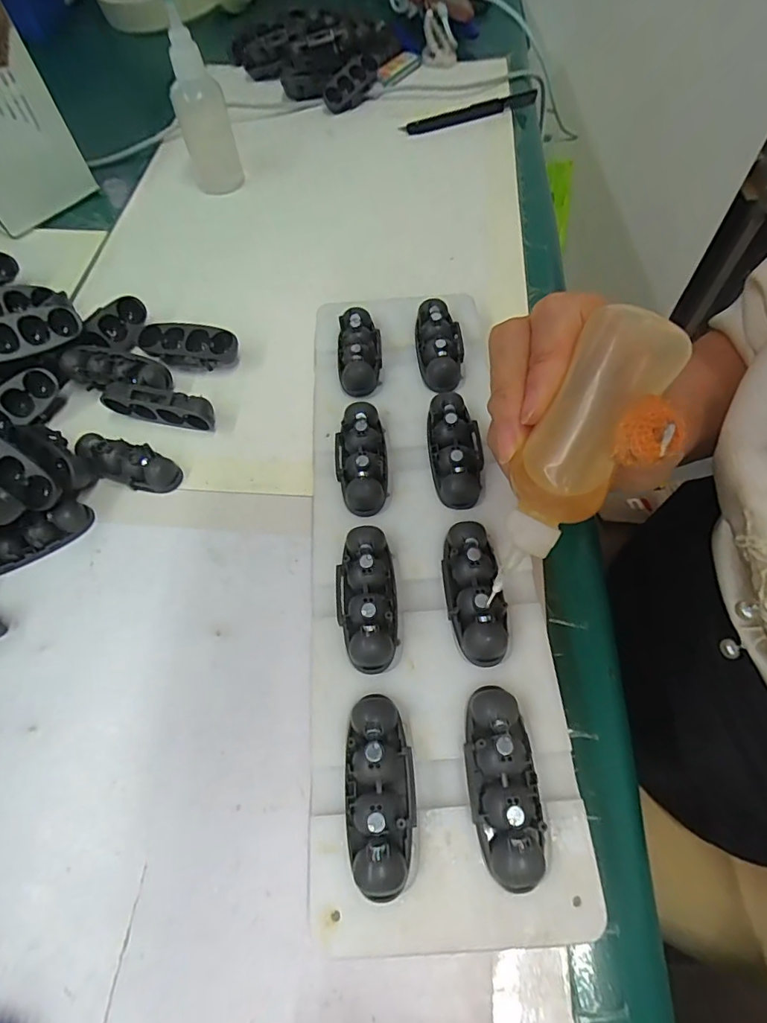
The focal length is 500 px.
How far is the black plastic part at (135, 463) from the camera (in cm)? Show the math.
Endpoints: (74, 453), (183, 476)
Actual span ≈ 6.2 cm
Span in the image = √((183 − 74)² + (476 − 453)²) = 111 px
Distance = focal length × actual span ÷ span in the image = 500 × 6.2 ÷ 111 = 27.9 cm
